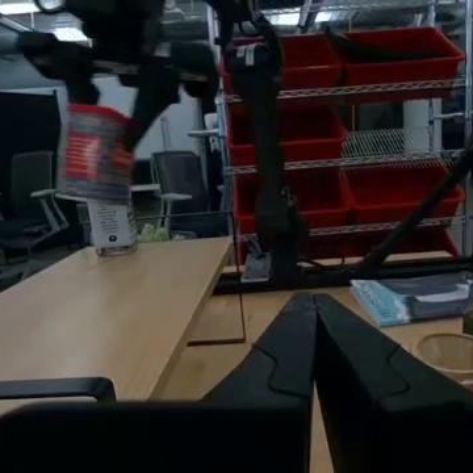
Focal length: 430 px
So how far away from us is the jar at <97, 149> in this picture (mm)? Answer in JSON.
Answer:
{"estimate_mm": 376}
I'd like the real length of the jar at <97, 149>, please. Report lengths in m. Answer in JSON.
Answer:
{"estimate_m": 0.083}
